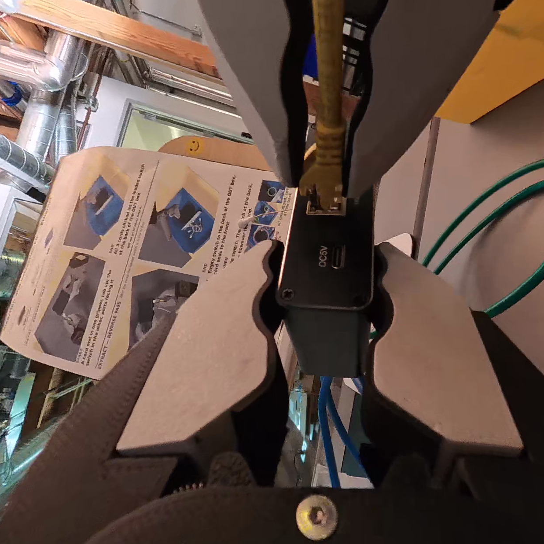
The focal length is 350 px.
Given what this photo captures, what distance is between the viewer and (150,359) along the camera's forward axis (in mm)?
85

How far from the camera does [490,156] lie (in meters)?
0.315

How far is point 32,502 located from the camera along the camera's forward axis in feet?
0.205

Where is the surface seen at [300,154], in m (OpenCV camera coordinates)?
(0.010, -0.034, 0.102)

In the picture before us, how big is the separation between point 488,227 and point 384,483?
308 millimetres

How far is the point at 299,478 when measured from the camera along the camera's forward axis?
10.522 ft

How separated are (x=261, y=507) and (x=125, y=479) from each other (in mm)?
25

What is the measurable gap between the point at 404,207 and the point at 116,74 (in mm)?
4915

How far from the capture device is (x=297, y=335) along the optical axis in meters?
0.115

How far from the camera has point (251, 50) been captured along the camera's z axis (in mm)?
85

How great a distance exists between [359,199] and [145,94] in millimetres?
4640

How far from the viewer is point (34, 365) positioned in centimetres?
519.1

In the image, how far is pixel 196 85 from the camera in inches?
182.10

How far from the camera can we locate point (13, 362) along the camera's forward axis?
4.043m

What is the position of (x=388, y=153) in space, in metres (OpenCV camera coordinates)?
(0.033, -0.032, 0.092)

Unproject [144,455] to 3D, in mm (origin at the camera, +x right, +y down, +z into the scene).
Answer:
(-21, 32, 67)
